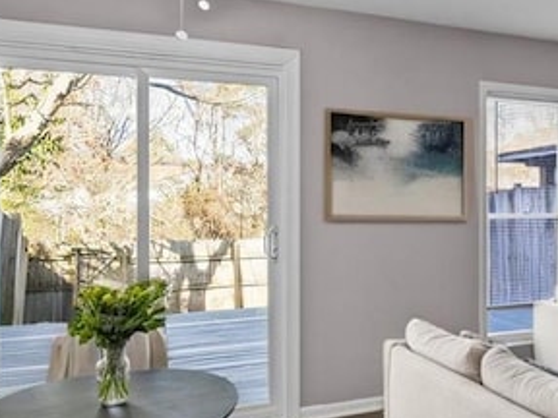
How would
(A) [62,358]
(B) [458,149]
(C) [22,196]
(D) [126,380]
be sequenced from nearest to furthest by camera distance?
(D) [126,380], (A) [62,358], (C) [22,196], (B) [458,149]

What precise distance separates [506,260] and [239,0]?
2648 mm

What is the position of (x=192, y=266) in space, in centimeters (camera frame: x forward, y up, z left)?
(379, -33, 49)

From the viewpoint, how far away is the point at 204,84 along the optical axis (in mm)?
3786

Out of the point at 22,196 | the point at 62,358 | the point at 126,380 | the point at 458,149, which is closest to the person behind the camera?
the point at 126,380

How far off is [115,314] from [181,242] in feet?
4.85

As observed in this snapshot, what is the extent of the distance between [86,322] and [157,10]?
2.00 metres

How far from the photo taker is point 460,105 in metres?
4.19

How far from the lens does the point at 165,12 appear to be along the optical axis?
363 cm

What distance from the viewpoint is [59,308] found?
359 centimetres

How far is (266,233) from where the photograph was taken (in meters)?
3.87

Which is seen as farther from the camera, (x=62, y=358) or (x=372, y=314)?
(x=372, y=314)

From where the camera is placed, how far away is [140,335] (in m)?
2.98

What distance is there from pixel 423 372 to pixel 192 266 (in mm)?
1743

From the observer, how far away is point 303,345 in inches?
152

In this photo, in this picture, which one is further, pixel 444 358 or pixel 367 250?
pixel 367 250

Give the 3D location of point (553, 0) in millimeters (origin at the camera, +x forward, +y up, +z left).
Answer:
(3504, 1263, -1657)

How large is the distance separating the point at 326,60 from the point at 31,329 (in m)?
2.27

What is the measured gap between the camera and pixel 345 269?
12.9 feet

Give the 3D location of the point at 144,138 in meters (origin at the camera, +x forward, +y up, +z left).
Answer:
(3.68, 0.41, 0.74)

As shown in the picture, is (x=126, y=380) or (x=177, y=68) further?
(x=177, y=68)

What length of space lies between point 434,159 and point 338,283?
108 centimetres

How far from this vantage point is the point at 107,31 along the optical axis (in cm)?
352
